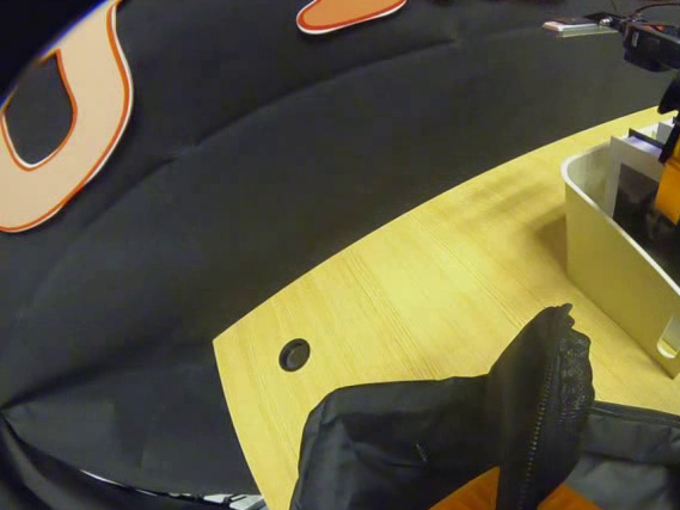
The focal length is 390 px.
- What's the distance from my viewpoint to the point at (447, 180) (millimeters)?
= 629
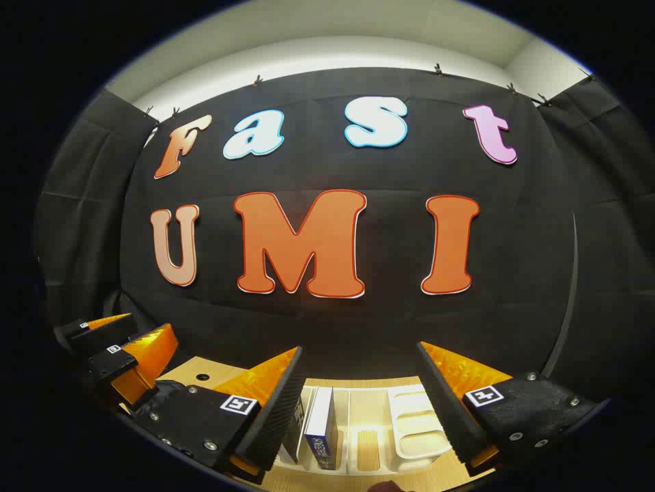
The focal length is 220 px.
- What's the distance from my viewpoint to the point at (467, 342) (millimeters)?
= 547
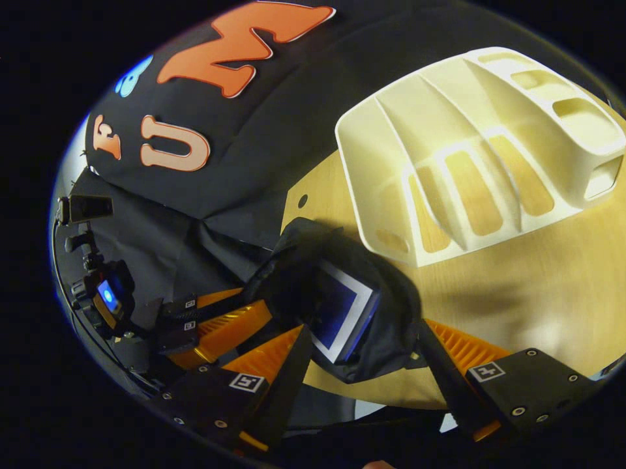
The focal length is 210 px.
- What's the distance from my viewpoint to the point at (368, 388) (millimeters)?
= 290
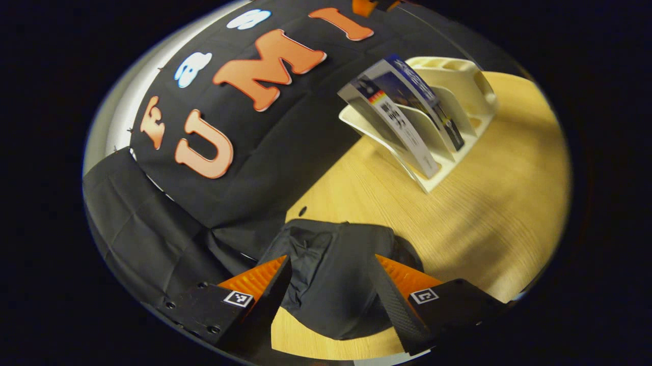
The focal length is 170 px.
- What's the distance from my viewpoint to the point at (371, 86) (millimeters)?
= 196
